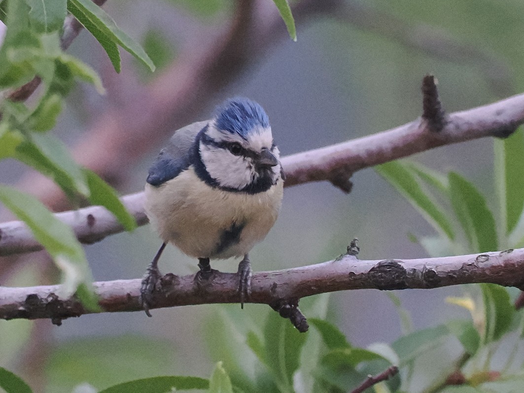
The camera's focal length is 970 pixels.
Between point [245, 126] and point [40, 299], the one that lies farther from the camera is point [245, 126].
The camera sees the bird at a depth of 34.3 centimetres.
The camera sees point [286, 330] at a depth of 29.8 centimetres.
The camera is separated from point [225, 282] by 29.6 centimetres.
